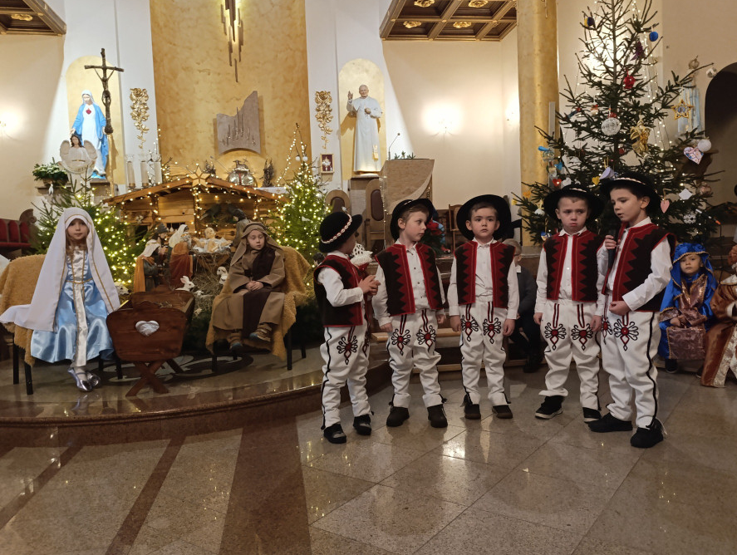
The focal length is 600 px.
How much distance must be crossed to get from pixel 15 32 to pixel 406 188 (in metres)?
12.3

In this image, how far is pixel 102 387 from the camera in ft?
18.1

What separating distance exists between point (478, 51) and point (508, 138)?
262cm

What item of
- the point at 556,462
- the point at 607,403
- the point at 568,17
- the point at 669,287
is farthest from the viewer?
the point at 568,17

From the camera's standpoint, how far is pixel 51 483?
12.3ft

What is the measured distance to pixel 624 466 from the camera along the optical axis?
3.61 metres

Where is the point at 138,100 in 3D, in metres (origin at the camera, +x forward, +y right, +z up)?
(14.62, -5.63, 4.32)

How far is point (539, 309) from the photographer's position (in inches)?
180

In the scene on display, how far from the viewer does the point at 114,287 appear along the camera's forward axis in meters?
5.65

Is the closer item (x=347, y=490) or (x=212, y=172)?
(x=347, y=490)

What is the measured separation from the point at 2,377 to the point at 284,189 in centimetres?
862

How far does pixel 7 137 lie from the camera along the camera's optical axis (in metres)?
14.9

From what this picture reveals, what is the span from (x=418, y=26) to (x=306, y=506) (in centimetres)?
1501

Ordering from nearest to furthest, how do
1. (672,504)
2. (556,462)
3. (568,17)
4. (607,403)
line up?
(672,504) → (556,462) → (607,403) → (568,17)

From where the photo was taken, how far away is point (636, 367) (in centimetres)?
396

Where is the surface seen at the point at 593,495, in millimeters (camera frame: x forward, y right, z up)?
(3231, 1217, -1179)

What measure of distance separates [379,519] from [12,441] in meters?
3.17

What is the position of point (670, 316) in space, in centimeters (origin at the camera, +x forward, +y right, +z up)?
(587, 296, -38)

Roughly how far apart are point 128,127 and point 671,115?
39.1ft

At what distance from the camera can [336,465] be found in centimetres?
382

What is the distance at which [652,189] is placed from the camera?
13.1 feet

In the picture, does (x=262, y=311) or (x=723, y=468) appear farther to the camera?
(x=262, y=311)
